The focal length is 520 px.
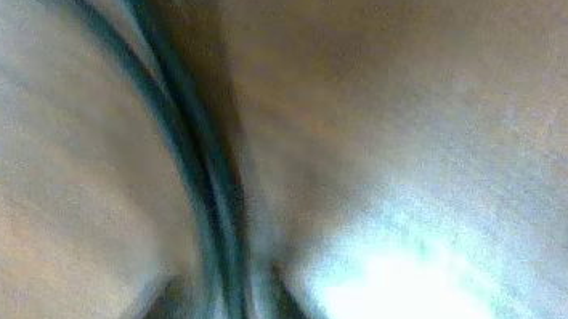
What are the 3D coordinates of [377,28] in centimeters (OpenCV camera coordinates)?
(1.4, -2.0, 8.0)

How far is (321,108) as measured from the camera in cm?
8.5

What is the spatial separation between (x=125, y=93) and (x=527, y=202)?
0.070 meters

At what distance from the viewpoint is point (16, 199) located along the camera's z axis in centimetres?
9.2

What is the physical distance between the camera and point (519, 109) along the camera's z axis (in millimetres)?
86

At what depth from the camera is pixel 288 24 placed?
0.261 feet

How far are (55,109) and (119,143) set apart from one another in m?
0.012

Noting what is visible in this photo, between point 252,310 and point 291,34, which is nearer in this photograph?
point 291,34

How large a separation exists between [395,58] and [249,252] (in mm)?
43

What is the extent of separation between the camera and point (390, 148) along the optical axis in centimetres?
8.8

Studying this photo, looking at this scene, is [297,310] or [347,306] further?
[347,306]

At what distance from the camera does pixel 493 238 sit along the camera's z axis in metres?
0.096

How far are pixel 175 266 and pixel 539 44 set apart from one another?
7.2 centimetres

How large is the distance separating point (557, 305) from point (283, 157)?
5.7 centimetres

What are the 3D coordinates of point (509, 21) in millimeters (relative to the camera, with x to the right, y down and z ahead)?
(33, -21, 80)

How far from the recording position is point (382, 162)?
9.0cm

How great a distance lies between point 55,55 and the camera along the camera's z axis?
81mm

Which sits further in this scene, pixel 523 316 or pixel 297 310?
pixel 523 316

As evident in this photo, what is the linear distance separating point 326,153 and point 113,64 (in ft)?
0.125

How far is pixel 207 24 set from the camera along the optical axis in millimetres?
79

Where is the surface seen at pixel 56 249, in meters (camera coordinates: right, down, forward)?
(-0.043, 0.017, 0.097)
